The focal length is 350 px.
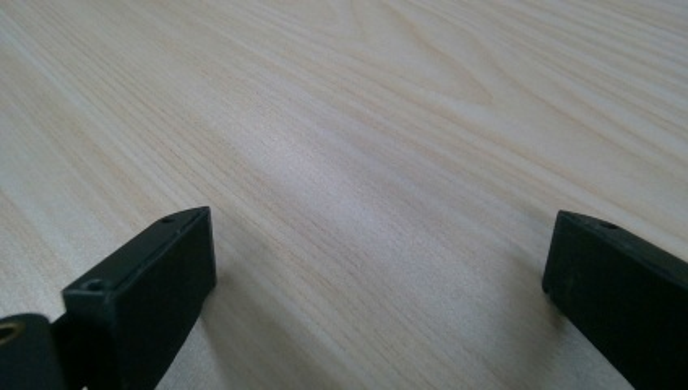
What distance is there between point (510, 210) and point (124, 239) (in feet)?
0.385

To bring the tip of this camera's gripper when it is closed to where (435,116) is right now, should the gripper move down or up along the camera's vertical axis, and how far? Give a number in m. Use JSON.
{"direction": "up", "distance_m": 0.035}

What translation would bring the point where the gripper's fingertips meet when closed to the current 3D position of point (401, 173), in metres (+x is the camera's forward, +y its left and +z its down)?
(0.003, -0.010, -0.014)

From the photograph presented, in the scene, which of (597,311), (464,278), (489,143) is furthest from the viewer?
(489,143)

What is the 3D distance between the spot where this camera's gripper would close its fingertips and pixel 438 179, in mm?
25

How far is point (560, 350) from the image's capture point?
3.57 inches

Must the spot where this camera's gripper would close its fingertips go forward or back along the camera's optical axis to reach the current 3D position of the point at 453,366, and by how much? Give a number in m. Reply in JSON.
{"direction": "back", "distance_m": 0.023}

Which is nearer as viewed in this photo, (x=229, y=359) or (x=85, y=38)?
(x=229, y=359)

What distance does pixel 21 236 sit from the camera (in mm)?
105

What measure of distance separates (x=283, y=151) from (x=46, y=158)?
80 mm

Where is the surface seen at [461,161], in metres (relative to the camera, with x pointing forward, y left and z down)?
(0.117, -0.039, -0.011)

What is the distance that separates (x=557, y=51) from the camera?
0.141 metres

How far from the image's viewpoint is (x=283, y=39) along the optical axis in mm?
144

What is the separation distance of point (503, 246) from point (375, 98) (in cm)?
6.7

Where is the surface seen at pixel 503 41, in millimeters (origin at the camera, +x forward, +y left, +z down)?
(144, -66, -63)

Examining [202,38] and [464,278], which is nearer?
[464,278]

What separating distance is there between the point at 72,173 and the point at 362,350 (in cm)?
10.8

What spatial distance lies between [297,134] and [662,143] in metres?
0.125

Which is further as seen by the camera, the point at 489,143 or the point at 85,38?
the point at 85,38

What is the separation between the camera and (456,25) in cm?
14.8

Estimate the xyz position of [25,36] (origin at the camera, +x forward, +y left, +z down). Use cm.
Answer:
(14.6, 13.2, -6.6)

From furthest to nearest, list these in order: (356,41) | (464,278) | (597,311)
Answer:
(356,41) > (464,278) > (597,311)

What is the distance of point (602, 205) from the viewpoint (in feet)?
0.360

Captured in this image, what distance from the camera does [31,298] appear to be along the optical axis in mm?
97

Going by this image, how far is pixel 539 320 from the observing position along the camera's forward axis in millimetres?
94

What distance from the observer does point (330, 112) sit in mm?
126

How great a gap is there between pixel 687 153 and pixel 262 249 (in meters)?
0.144
